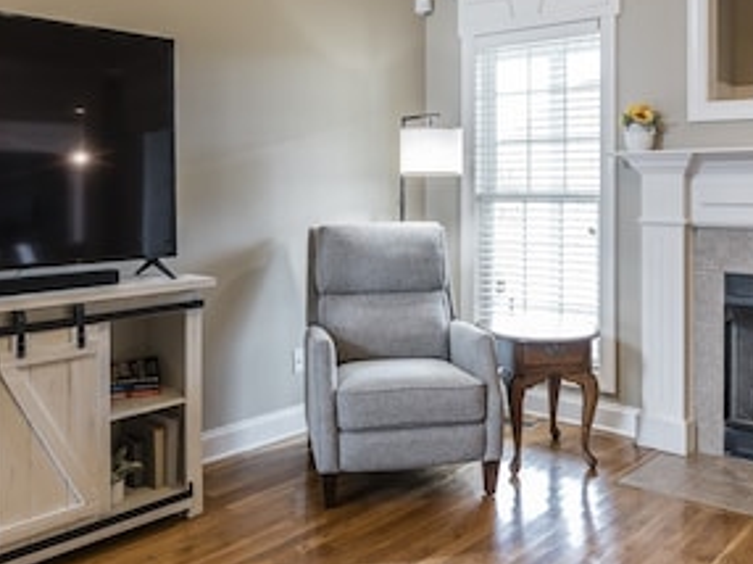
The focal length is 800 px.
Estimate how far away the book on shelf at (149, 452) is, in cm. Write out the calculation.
Edges: (153, 414), (152, 490)
Physical span ~ 28.7 cm
Span in the image = sqrt((153 - 152)**2 + (490 - 414)**2) = 76 px
Distance = focal length * physical span / span in the image = 800 * 28.7 / 76 = 302.1 cm
